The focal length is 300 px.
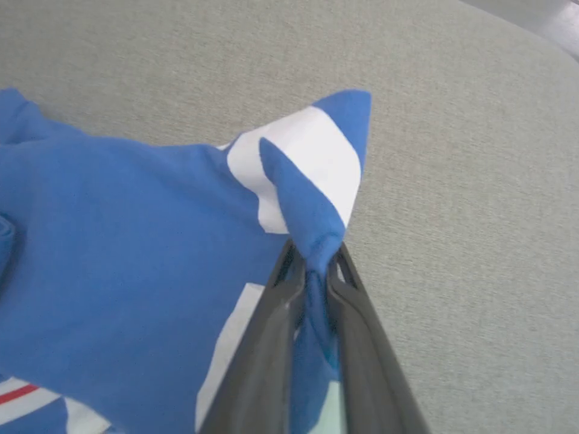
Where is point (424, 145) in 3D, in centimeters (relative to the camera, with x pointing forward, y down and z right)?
(22.1, -5.4, 10.3)

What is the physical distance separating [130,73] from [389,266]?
0.215 metres

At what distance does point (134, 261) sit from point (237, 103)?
12.3 centimetres

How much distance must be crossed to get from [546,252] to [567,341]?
0.066m

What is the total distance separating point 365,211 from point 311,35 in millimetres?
150

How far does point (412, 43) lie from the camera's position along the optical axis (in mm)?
251

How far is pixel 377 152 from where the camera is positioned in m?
0.212

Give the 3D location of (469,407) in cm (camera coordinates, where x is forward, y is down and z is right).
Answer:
(18.4, 12.3, 11.6)

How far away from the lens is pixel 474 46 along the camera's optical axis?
0.872 ft

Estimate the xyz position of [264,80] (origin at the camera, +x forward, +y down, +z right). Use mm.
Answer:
(214, -98, -18)

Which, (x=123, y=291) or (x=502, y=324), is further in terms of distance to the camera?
(x=502, y=324)

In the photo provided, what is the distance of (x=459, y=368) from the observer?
187 millimetres

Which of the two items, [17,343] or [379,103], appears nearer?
[17,343]

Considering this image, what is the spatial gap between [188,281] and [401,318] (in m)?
0.131

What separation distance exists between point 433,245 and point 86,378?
8.17 inches

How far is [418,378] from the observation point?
0.596 feet

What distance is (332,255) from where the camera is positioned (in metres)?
0.089

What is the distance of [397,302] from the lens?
0.188 metres

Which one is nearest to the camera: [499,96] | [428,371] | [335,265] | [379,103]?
[335,265]

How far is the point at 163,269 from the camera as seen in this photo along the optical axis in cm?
14.3

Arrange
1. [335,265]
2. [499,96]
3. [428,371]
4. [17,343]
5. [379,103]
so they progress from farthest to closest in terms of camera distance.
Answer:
1. [499,96]
2. [379,103]
3. [428,371]
4. [17,343]
5. [335,265]

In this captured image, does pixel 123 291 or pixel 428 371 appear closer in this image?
pixel 123 291

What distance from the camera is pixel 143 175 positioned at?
147 millimetres
